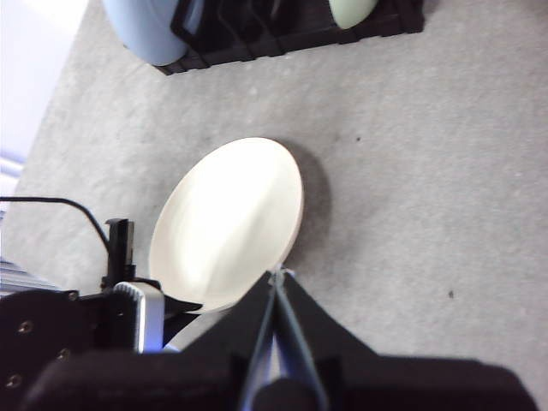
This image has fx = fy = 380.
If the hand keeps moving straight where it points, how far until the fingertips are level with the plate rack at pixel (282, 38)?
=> 14.9 inches along the approach axis.
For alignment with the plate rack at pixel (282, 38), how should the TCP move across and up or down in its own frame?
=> It's 0.1 inches right and 3.5 inches up in the gripper's frame.
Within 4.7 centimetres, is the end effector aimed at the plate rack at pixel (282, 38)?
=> no
